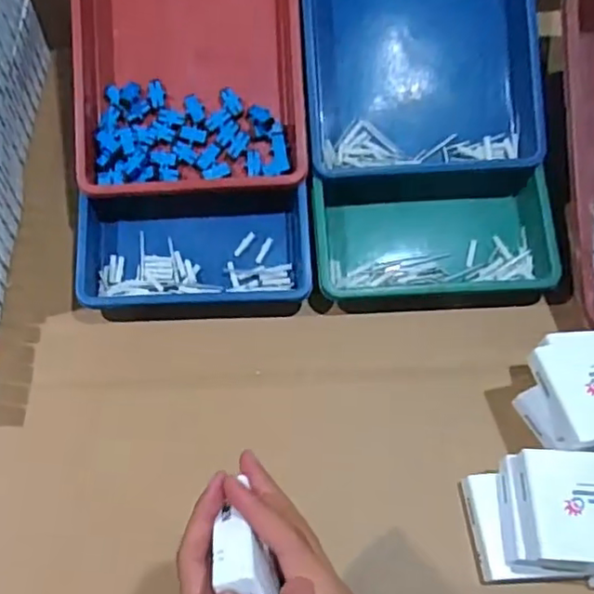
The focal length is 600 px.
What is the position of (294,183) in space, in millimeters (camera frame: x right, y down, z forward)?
(-5, -116, 633)

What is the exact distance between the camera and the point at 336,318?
24.75 inches

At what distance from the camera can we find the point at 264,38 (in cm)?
66.8

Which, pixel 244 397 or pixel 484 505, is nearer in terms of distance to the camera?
pixel 484 505

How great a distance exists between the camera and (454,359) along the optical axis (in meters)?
0.606

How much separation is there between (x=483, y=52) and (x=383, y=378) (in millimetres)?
365

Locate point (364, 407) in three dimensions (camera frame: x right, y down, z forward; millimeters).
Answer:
(68, 114, 617)

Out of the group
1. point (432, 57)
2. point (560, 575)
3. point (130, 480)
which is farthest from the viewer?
point (432, 57)

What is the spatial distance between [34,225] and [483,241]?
498mm

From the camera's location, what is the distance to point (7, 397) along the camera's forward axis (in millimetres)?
560

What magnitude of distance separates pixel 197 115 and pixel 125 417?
0.328 metres

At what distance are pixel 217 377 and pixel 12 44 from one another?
1.457 ft

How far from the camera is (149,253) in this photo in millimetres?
637

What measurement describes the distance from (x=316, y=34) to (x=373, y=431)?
1.382 ft

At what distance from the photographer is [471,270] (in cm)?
65.0

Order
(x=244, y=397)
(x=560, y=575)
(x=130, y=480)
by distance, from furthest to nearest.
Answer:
(x=244, y=397) > (x=130, y=480) > (x=560, y=575)

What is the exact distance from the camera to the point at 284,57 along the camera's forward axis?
65.8cm

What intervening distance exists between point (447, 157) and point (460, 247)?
0.316ft

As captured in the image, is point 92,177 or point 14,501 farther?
point 92,177

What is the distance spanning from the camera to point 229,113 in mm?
653

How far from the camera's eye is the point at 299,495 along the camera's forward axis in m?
0.598

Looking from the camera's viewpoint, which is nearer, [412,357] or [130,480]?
[130,480]

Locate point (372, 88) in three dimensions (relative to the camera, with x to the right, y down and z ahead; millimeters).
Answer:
(78, -221, 674)
